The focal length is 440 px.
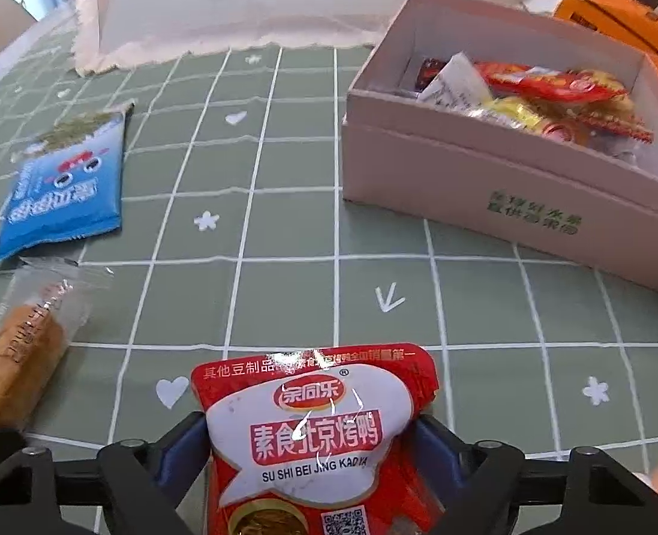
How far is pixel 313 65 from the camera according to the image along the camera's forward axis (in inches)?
13.74

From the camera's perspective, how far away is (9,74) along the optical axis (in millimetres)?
444

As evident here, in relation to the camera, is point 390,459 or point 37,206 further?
point 37,206

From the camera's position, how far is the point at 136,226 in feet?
0.792

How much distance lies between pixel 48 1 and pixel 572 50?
3.349m

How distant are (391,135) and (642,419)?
0.179 meters

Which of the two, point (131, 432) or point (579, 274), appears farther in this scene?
point (579, 274)

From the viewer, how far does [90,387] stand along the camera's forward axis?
0.592ft

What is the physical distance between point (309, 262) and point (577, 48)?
281 millimetres

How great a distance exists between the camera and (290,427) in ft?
0.384

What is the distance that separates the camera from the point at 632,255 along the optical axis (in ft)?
0.646

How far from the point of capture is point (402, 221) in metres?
0.236

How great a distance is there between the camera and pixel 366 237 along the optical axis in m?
0.230

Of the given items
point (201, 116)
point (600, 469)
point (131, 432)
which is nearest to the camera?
point (600, 469)

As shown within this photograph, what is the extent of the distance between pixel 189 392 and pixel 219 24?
0.361m

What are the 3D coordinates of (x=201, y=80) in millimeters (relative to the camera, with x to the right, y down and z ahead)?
(-104, -160, 344)

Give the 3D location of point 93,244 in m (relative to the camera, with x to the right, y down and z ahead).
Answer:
(-0.137, -0.016, 0.235)

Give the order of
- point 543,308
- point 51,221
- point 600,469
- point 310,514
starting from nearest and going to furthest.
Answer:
point 600,469 < point 310,514 < point 543,308 < point 51,221

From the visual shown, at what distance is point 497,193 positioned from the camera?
0.205m

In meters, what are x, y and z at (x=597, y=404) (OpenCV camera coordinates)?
(0.123, 0.058, 0.169)

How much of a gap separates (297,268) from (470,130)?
0.344 feet

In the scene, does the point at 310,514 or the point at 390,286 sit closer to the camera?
the point at 310,514

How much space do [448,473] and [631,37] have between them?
0.413 meters
